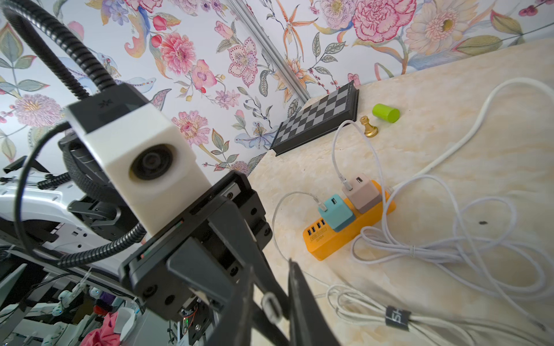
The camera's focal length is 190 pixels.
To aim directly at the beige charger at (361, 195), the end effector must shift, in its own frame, down.
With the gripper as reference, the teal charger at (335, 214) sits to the right.
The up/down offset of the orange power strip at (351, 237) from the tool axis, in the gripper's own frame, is 15.4 cm down.
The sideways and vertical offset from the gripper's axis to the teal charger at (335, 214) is 9.8 cm right and 10.6 cm down.
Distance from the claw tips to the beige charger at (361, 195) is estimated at 23.6 cm.
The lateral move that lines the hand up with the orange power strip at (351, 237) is 13.2 cm right.
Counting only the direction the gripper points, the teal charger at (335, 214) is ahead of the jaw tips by 17.4 cm.
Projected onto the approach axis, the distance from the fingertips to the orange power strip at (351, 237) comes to 17.7 cm.
